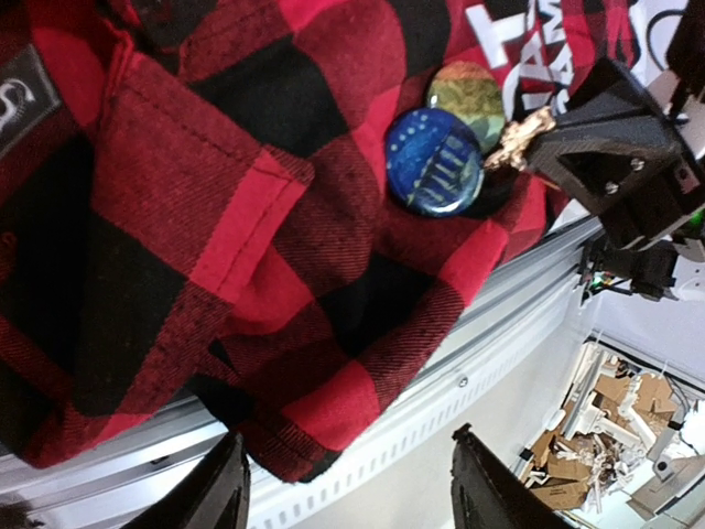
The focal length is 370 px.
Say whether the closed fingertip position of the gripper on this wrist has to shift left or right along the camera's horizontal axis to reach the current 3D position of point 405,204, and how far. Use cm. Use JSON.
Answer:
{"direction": "right", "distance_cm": 2.1}

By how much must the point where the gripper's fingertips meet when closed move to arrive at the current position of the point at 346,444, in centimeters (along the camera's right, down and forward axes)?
(-0.1, 0.0, 0.6)

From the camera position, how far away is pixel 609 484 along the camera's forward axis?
285.5cm

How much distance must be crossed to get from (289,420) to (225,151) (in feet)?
0.232

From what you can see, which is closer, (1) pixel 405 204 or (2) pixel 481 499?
(2) pixel 481 499

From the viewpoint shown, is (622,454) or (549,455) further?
(549,455)

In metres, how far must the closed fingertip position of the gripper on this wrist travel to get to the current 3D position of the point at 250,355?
0.044

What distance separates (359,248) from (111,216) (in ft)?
0.230

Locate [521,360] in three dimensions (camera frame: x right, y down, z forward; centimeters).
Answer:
(20.1, 11.9, 39.7)

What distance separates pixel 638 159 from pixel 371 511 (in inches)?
13.04

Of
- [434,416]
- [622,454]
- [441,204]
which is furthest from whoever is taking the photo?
[622,454]

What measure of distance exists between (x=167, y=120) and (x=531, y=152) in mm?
135

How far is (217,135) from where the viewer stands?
78mm

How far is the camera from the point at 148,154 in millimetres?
65

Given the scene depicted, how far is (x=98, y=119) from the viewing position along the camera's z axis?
6.9 centimetres

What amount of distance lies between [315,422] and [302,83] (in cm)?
8.9

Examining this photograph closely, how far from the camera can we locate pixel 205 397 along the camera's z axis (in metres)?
0.112

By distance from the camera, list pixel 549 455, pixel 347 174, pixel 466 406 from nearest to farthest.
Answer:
1. pixel 347 174
2. pixel 466 406
3. pixel 549 455

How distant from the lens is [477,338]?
0.288 metres

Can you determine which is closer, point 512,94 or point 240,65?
point 240,65

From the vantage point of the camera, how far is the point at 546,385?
0.565 m

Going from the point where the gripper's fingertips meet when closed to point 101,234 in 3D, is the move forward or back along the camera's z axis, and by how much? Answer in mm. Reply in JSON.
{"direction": "back", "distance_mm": 32}

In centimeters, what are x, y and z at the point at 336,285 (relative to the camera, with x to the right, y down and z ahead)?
(-0.4, 0.8, 11.2)

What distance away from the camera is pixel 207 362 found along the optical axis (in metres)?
0.109

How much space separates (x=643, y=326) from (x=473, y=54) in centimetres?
78.8

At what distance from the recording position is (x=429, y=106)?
137 mm

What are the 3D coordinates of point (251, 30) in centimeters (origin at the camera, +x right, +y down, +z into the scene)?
(-2.6, -6.1, 8.5)
